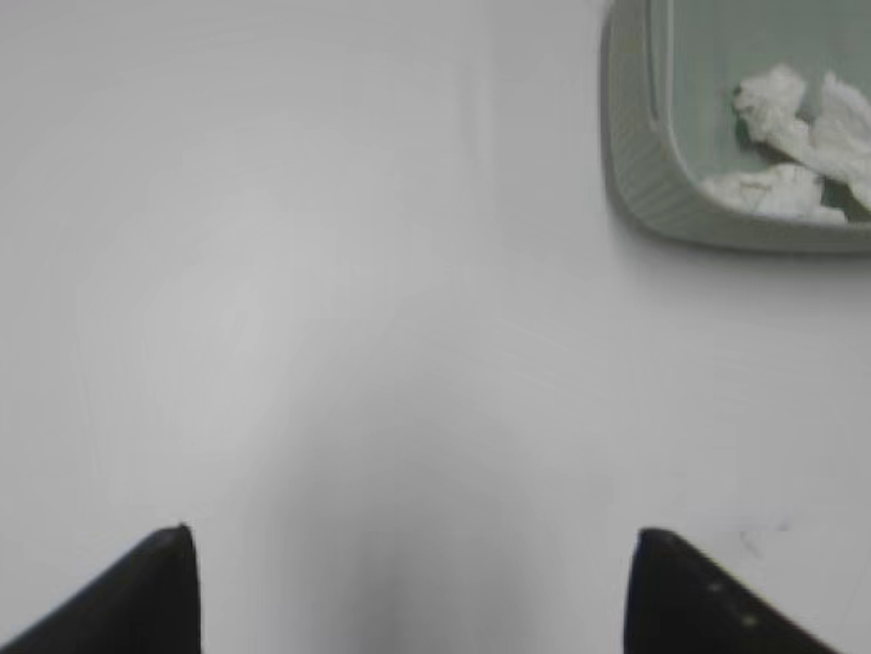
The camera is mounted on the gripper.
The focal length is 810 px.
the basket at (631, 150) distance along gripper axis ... 266 mm.
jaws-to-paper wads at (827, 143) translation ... 191 mm to the right, 40 mm up and 288 mm forward.
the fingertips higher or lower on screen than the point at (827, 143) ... Lower.
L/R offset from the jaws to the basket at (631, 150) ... 97 mm to the right.
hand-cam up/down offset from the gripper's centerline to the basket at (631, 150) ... 40 mm up.
